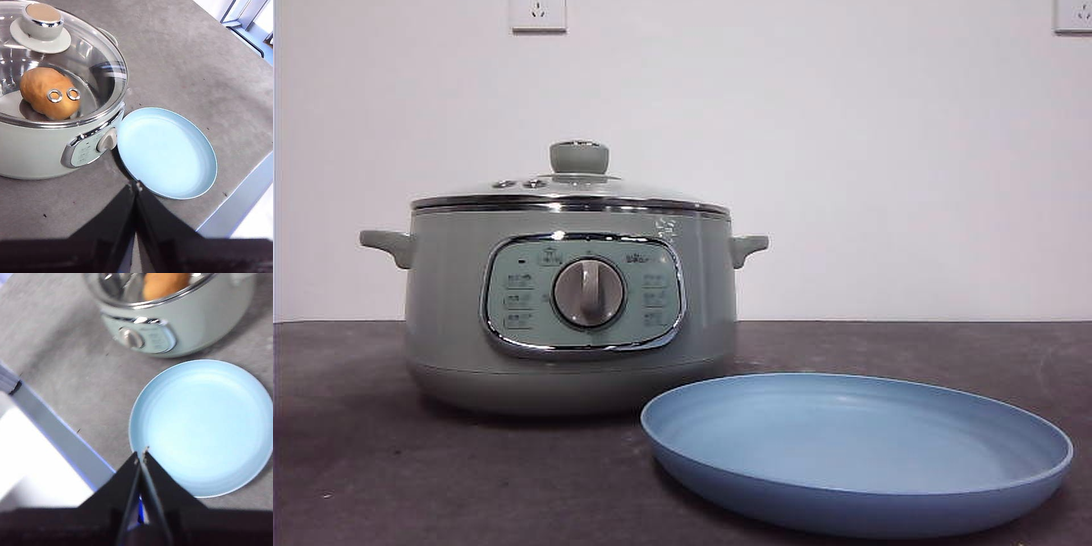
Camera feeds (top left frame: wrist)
### Left or right of the gripper: the steamer at x=17, y=149? Return JSON.
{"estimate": "left"}

### After going 80 mm forward, am I still short of the steamer at x=17, y=149? Return JSON.
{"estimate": true}

